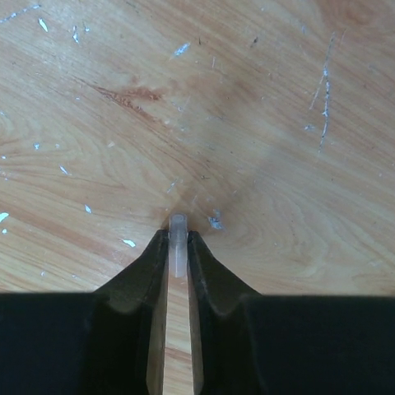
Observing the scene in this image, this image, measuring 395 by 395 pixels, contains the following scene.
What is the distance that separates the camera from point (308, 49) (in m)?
0.11

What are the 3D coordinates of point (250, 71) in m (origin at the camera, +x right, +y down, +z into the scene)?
(0.018, -0.043, 0.111)

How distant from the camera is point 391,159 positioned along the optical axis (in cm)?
13.0

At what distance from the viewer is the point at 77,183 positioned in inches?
5.32

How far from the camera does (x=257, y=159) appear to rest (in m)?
0.13

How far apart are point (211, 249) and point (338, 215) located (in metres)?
0.06

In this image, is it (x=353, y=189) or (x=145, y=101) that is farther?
(x=353, y=189)

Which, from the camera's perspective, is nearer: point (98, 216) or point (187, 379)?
point (98, 216)

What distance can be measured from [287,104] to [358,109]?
2.6 cm

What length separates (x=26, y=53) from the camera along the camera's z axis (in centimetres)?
10.6

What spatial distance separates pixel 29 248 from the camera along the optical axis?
0.16 m

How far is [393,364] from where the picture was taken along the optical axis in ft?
0.10

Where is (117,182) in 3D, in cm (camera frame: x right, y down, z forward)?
(-3.4, -0.7, 13.5)

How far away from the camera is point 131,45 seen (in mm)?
105

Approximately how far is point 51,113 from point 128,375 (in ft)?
0.32

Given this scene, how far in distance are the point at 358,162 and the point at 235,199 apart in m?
0.05
